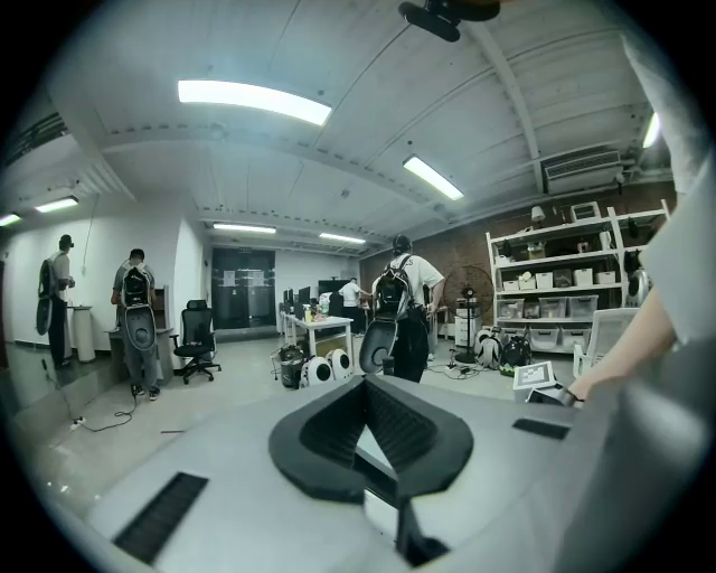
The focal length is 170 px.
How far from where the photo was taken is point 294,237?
4288mm

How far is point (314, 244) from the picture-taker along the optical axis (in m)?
5.078

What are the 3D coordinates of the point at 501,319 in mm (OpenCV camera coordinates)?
(2173, 439, 2164)

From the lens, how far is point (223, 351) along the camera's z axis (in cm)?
267.9

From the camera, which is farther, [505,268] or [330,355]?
[505,268]

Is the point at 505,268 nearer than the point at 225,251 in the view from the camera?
Yes

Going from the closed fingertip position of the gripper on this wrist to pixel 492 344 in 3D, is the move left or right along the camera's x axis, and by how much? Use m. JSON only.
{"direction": "right", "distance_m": 1.734}

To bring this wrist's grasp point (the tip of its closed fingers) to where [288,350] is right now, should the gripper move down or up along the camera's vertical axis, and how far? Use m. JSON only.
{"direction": "down", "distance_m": 0.686}

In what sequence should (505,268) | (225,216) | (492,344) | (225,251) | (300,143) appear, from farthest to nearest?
(225,251)
(225,216)
(505,268)
(492,344)
(300,143)

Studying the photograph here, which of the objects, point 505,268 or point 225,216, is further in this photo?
point 225,216

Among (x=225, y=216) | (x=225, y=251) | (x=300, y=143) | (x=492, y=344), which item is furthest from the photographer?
(x=225, y=251)

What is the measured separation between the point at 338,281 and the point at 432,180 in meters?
3.967

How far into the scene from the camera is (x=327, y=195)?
273.3 centimetres

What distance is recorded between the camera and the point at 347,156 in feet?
6.061

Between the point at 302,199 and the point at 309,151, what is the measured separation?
124.4cm

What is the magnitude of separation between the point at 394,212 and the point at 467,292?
2285 mm

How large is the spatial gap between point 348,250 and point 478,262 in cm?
380.8

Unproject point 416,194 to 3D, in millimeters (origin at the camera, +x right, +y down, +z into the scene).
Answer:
(1010, -1774, 2760)

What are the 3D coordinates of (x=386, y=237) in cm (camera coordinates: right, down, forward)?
(76.5, -162.3, 497.1)

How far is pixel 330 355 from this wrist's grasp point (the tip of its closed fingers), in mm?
1991

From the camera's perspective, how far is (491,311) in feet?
9.017

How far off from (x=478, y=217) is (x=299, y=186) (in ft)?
11.211

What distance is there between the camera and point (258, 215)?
3075 millimetres

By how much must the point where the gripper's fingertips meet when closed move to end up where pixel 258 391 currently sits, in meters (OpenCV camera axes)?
(-1.175, 1.089, 1.484)

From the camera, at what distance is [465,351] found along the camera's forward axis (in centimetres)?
256.7

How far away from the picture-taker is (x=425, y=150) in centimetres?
172.3

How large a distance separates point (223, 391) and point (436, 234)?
4.808 meters
